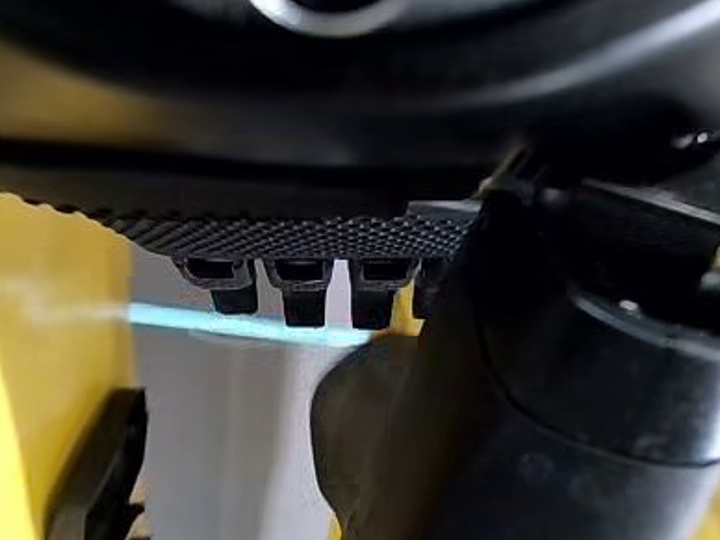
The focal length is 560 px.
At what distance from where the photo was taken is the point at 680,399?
0.052 metres

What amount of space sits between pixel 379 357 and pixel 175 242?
42 millimetres

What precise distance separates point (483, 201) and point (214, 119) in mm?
31

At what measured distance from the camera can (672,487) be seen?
55 mm

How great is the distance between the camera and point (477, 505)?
5.9cm

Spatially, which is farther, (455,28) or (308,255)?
(308,255)

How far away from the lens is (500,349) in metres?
0.057

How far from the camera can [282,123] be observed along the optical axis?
0.059 m

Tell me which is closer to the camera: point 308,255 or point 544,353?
point 544,353

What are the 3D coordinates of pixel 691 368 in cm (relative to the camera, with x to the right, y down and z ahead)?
(3.1, 0.9, 5.2)

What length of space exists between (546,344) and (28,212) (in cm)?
15.7

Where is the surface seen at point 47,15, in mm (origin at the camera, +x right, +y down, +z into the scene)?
(-27, -22, 53)

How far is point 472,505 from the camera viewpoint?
2.33 inches

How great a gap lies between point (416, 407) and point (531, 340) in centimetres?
1.7

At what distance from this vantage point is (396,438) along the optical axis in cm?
6.7

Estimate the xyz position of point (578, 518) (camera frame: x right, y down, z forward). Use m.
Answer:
(0.023, 0.026, 0.057)

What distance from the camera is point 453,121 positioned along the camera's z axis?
0.184ft

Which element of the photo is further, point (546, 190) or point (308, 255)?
point (308, 255)

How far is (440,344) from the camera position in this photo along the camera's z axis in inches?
2.48

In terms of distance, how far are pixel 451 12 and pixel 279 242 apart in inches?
2.14
